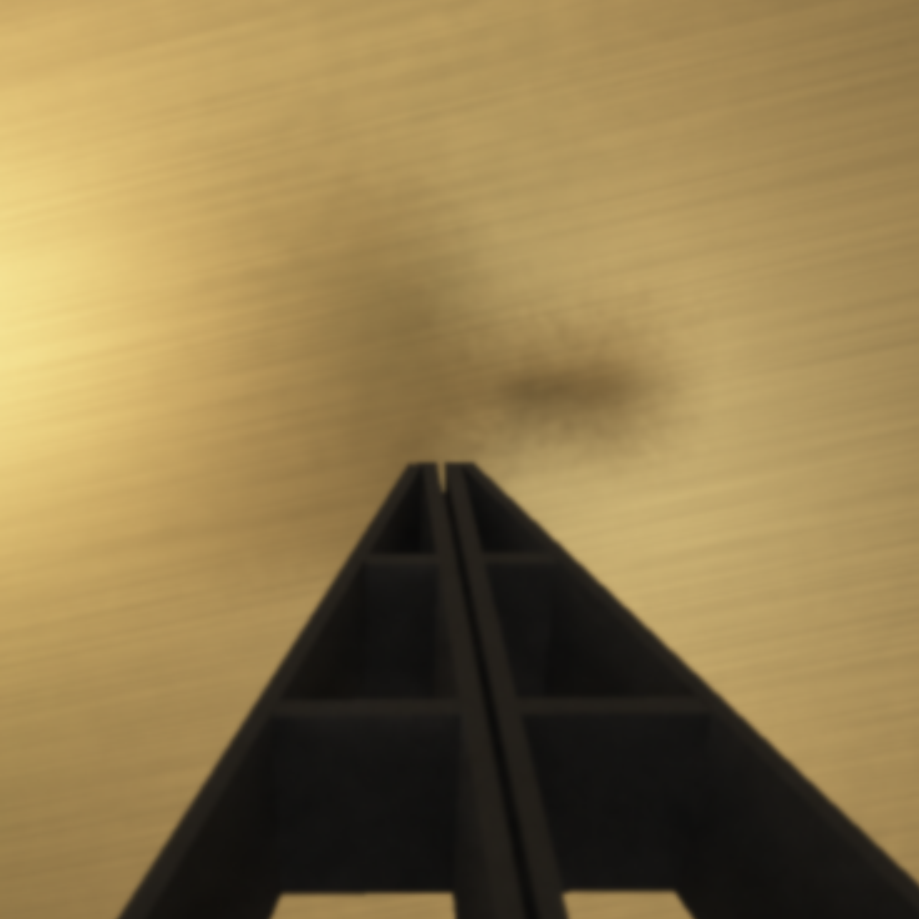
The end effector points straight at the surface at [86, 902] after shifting 5 cm left and 8 cm down.
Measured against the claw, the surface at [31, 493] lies left.
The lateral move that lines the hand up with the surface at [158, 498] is 4 cm left.
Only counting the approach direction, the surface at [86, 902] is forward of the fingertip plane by 1 cm.
